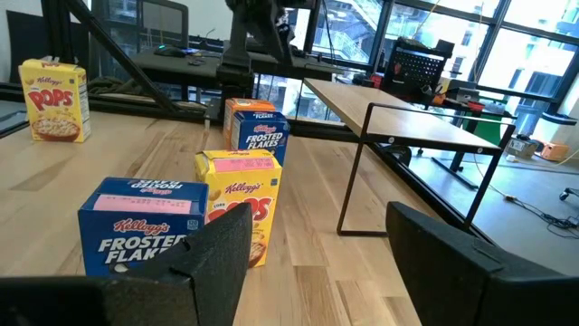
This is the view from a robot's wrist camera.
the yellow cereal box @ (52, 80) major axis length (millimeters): 127
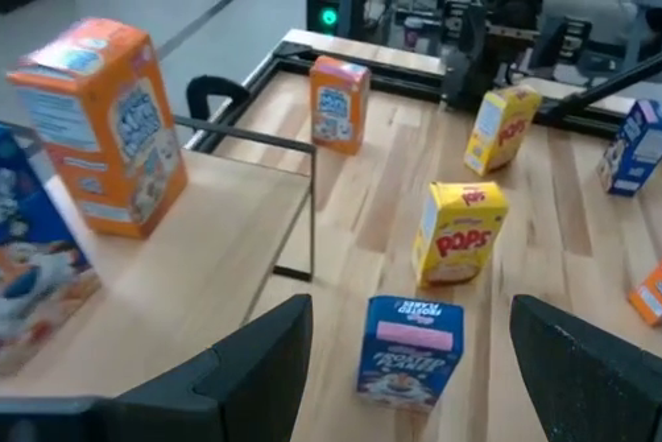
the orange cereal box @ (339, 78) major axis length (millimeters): 126
